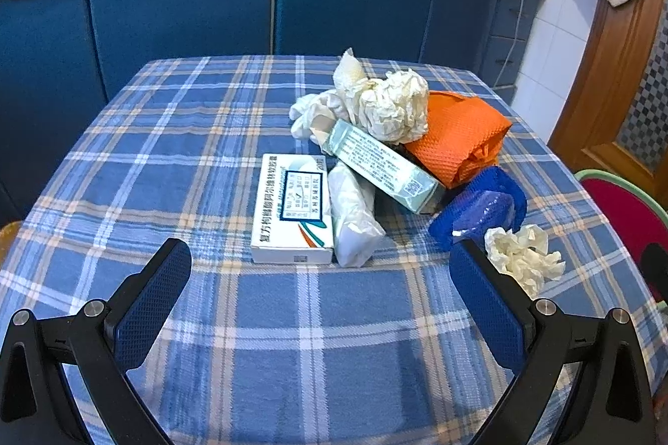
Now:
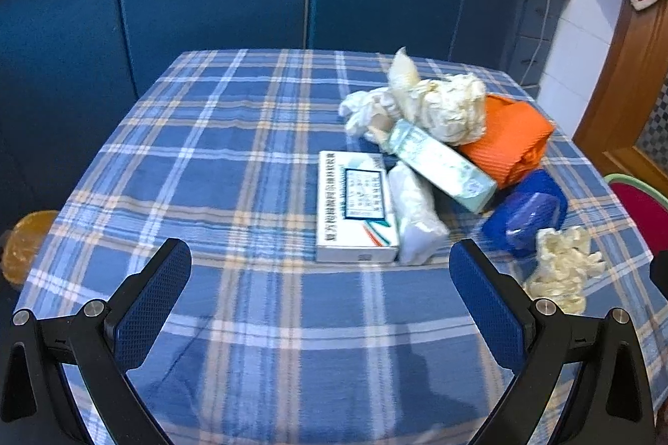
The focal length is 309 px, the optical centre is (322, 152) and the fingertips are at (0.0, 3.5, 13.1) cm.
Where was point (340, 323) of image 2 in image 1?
[273, 324]
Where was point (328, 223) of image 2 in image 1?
[264, 224]
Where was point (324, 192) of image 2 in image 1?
[263, 194]
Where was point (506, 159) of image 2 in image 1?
[455, 157]
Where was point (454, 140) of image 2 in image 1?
[393, 139]
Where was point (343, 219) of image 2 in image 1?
[279, 220]
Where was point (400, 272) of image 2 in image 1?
[339, 274]
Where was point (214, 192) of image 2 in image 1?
[163, 196]
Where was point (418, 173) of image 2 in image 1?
[357, 174]
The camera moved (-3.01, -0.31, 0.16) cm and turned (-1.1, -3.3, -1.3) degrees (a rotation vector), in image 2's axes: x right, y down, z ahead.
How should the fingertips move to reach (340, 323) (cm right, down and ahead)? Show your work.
In image 1: (273, 324)
Lens distortion: too large to triangulate
Depth by eye ≈ 15.2 cm
Right of the camera ≈ 1.0 cm
Down from the camera ≈ 9.5 cm
Offset = (right, down, depth) − fingertips = (1.0, 9.5, 15.2) − (0.0, 3.5, 13.1) = (1.0, 6.0, 2.1) cm
Between the fingers? no
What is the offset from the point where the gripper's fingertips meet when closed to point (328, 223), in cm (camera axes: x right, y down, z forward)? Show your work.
In image 1: (264, 224)
Lens distortion: small
With the camera's turn undone = (264, 224) rotated by (1.1, 3.3, 1.3) degrees = (281, 216)
Disparity in x = 281 − 328 = -47 px
Pixels from centre = 281 − 322 = -41 px
Depth = (focal length × move right − pixels from centre × move ahead) ÷ disparity = (309 × (-3.01) − (-41) × 0.16) ÷ (-47) = (-930.09 − (-6.56)) ÷ (-47) = -923.53 ÷ (-47) = 19.6 cm
Right of the camera = (x − centre x) × depth ÷ focal length = (328 − 322) × 19.6 ÷ 309 = 0.4 cm
Down from the camera = (y − centre y) × depth ÷ focal length = (223 − 152) × 19.6 ÷ 309 = 4.5 cm
Offset = (right, down, depth) − fingertips = (0.4, 4.5, 19.6) − (0.0, 3.5, 13.1) = (0.4, 1.0, 6.5) cm
Between the fingers? no
